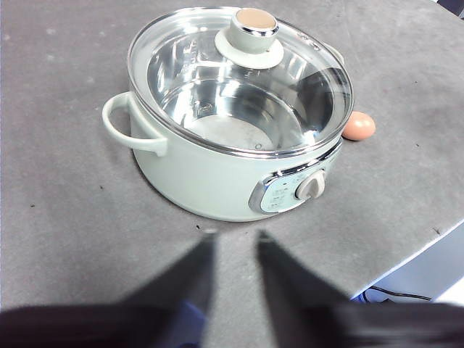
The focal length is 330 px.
> If I tell a helper to swap the egg at pixel <359, 127> with the lid at pixel <243, 85>, in which direction would they carry the lid at pixel <243, 85> across the image, left or right?
Right.
> Coming at the egg at pixel <359, 127> from the same side as the lid at pixel <243, 85>: is that the left or right in the camera image?
Left.
